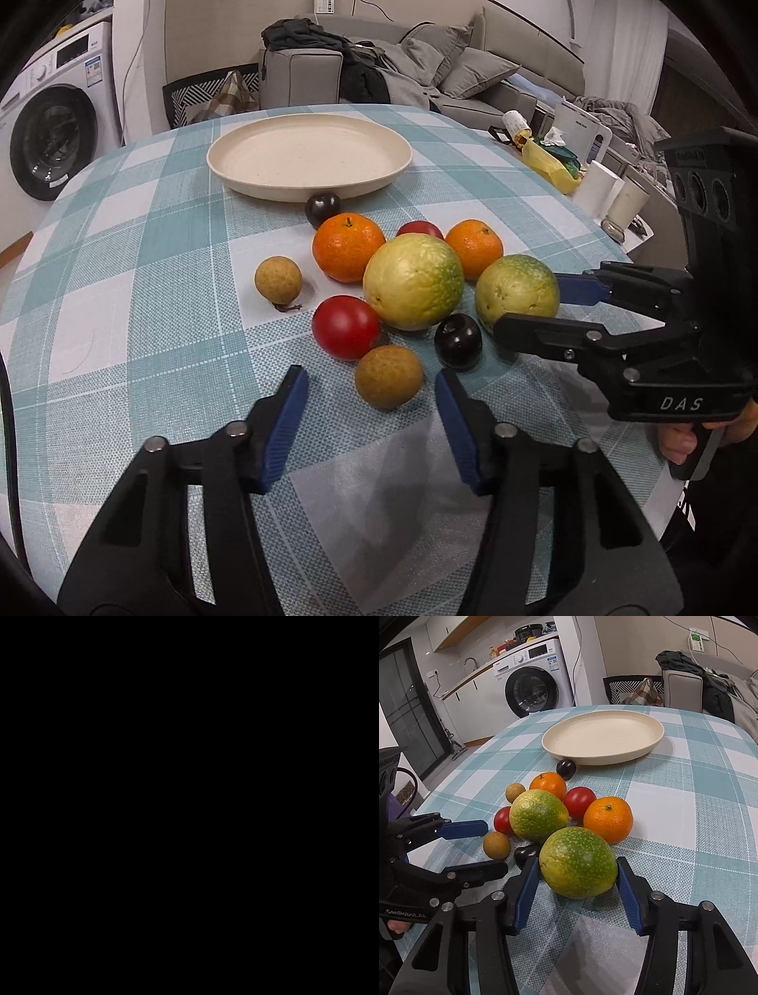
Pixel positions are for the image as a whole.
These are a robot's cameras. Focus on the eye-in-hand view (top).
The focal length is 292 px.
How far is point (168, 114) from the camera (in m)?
1.159
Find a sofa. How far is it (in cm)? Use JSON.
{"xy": [474, 113], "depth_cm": 127.7}
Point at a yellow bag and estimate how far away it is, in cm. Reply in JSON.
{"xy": [549, 161], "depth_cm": 61.8}
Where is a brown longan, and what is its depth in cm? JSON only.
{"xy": [389, 375], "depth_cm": 12.7}
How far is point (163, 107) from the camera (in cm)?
108.3
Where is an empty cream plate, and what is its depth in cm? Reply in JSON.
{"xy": [308, 156], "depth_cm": 31.3}
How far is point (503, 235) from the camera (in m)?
0.271
